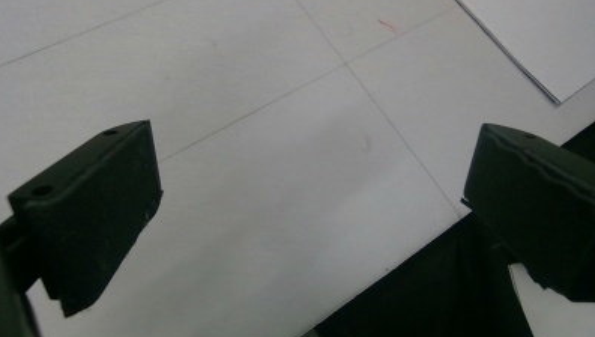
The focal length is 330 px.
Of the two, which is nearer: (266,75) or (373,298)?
(373,298)

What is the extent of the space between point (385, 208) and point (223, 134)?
0.306ft

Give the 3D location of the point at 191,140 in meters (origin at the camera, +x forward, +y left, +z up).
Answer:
(0.169, 0.056, 0.015)

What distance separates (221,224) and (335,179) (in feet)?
0.20

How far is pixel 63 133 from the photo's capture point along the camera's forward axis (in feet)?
0.54

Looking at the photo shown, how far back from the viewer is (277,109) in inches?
7.10

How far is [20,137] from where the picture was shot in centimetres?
16.0

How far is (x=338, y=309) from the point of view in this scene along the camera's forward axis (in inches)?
6.02

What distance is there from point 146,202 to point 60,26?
0.548ft

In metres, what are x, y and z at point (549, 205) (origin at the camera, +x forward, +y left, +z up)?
(0.066, -0.051, -0.007)

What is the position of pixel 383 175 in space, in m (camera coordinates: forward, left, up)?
(0.175, -0.046, -0.004)

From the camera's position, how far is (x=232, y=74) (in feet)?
0.60

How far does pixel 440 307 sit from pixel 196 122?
0.503 ft

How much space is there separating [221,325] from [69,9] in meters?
0.20

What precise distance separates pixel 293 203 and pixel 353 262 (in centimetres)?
4.1

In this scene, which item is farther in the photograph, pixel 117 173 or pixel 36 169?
pixel 36 169

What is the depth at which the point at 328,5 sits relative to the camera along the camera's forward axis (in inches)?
8.09

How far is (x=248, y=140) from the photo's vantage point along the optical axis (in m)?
0.17

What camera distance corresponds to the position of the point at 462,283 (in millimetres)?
161

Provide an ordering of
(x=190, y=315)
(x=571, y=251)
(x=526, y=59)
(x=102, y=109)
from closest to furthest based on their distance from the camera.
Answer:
1. (x=571, y=251)
2. (x=190, y=315)
3. (x=102, y=109)
4. (x=526, y=59)

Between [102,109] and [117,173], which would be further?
[102,109]

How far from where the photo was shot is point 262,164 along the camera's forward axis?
170mm

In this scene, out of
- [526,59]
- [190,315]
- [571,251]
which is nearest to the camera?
[571,251]
